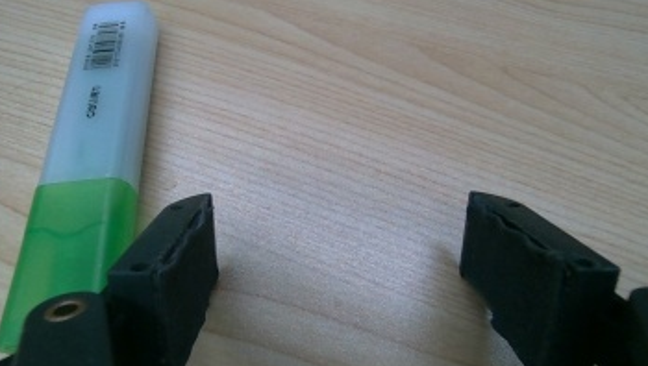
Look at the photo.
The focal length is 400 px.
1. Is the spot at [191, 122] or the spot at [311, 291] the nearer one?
the spot at [311, 291]
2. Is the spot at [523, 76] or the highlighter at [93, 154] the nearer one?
the highlighter at [93, 154]
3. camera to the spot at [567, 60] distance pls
6.1 inches
